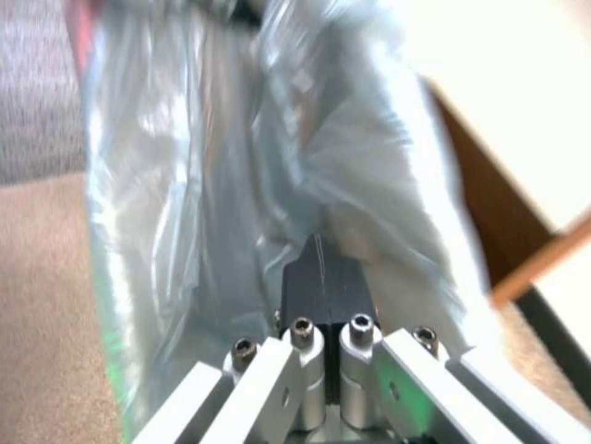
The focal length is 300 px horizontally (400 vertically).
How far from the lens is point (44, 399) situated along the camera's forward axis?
316 millimetres

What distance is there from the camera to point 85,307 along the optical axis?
37.3 cm

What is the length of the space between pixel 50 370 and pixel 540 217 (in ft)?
1.715

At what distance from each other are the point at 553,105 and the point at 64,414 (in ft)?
1.730

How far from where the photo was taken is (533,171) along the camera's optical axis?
28.2 centimetres

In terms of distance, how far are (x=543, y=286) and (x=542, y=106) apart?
0.465 meters

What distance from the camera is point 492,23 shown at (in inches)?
11.29

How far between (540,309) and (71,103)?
94.1 cm

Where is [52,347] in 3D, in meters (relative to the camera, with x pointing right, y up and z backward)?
(-0.280, -0.106, -0.341)

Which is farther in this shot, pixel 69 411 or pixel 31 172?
pixel 31 172

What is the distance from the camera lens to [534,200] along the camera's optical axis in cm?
28.5

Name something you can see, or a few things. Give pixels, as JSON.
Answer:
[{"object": "bag", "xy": [247, 155]}]

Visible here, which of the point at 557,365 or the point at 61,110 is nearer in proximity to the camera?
the point at 61,110

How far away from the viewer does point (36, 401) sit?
0.312 m

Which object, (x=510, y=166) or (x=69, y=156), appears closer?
(x=510, y=166)

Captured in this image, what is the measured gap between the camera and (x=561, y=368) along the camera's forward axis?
60.7 cm

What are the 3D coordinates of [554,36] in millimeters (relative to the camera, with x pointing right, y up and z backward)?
(216, 118, -251)

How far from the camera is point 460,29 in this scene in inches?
12.27
